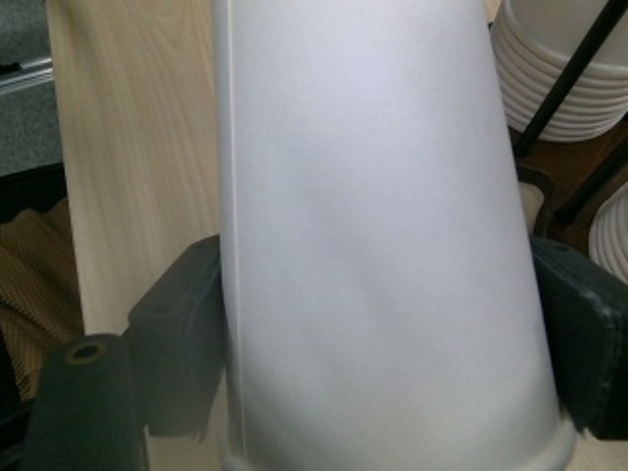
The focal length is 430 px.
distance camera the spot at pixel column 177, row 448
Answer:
around 15.5 cm
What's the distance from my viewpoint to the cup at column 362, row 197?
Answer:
around 5.4 cm
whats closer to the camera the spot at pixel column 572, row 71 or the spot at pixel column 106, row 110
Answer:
the spot at pixel column 572, row 71
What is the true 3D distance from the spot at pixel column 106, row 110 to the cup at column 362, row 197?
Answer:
around 22.2 cm
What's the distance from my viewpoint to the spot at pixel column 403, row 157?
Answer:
around 5.5 cm
